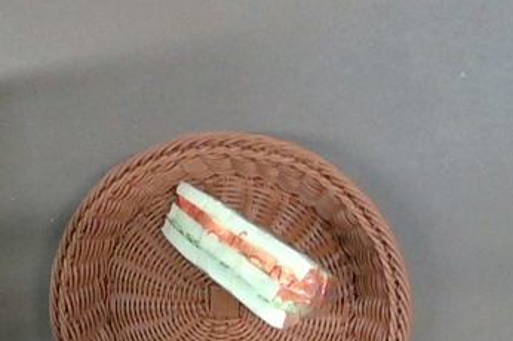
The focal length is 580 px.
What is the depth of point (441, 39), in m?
0.462
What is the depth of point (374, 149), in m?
0.483
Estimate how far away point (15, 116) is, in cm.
51.6
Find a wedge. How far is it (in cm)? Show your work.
Location: (248, 251)
Edge pixels: (222, 285), (260, 228)
Size in pixels = sqrt((260 - 222)^2 + (285 - 228)^2) = 69 px
Physical size: about 4.9 cm
Distance = focal length * physical size / size in pixels = 580 * 4.9 / 69 = 41.2 cm
